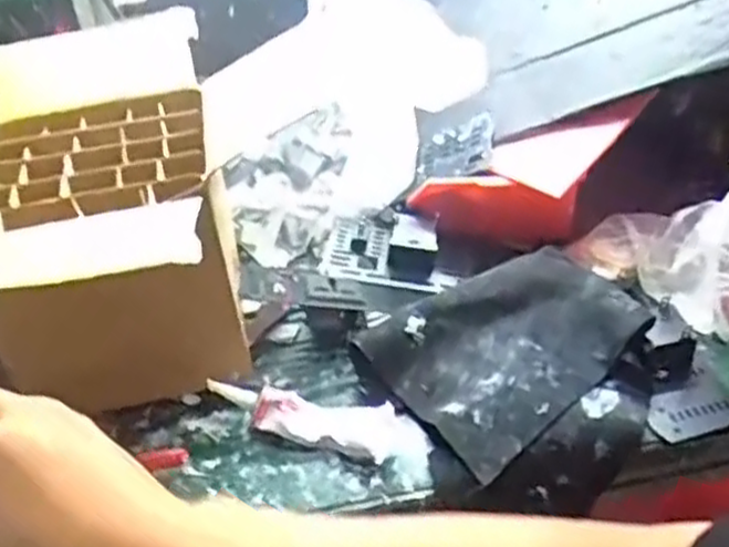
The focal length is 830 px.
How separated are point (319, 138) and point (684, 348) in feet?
1.14

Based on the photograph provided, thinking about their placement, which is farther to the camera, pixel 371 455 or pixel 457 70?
pixel 457 70

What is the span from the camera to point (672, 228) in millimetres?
583

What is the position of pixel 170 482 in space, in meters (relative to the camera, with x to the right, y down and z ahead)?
(-0.116, 0.125, 0.497)

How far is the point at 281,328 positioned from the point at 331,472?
136mm

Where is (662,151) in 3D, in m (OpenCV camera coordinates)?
(0.278, -0.114, 0.770)

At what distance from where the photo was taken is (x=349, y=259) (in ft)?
2.05

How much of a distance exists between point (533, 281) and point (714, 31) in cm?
20.9

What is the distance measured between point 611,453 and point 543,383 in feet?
0.19

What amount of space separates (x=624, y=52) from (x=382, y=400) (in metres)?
0.32

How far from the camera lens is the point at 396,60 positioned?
70.7cm

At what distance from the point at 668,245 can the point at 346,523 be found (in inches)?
13.38

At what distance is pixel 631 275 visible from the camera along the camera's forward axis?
0.61 metres

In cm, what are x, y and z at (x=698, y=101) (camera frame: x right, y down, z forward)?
(26.7, -13.7, 65.7)

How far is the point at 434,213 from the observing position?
2.140 ft

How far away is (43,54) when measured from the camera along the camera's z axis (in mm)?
604

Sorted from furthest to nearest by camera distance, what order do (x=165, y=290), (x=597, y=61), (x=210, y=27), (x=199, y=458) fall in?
(x=210, y=27) → (x=597, y=61) → (x=199, y=458) → (x=165, y=290)

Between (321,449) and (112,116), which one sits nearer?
(321,449)

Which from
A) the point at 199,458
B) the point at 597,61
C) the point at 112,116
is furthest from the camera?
the point at 597,61

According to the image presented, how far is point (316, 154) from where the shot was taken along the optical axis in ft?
2.28

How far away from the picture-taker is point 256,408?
0.52m

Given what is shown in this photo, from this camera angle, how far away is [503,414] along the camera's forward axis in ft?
1.63

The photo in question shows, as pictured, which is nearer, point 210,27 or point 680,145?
point 680,145
